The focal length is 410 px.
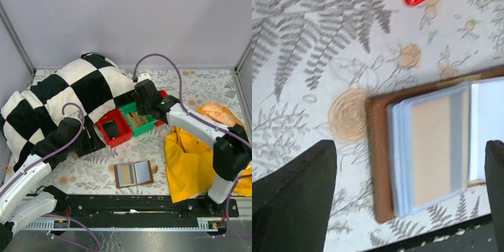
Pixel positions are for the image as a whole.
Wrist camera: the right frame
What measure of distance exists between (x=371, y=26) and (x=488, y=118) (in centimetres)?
13.1

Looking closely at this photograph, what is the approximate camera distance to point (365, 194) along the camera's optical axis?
0.315 m

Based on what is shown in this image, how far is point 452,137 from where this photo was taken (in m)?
0.323

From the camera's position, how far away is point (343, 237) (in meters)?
0.319

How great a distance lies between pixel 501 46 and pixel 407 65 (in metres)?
0.093

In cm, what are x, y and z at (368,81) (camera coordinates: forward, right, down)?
(28.4, -0.6, -3.1)

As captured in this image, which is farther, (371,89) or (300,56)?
(371,89)

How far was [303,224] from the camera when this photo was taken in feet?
0.360

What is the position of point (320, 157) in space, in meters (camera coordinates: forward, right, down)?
(0.127, -0.017, 0.009)

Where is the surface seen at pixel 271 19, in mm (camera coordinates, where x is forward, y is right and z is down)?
(241, -61, -62)

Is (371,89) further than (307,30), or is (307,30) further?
(371,89)

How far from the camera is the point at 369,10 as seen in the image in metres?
0.267

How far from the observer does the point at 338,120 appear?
28.4cm

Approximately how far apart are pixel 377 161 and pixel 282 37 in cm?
11.1

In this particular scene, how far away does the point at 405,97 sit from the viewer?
30.1 cm

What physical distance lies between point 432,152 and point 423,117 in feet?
0.107

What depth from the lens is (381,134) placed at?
0.974 ft

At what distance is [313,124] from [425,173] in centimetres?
9.7

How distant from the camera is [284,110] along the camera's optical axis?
264 mm

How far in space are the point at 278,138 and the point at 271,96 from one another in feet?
0.095
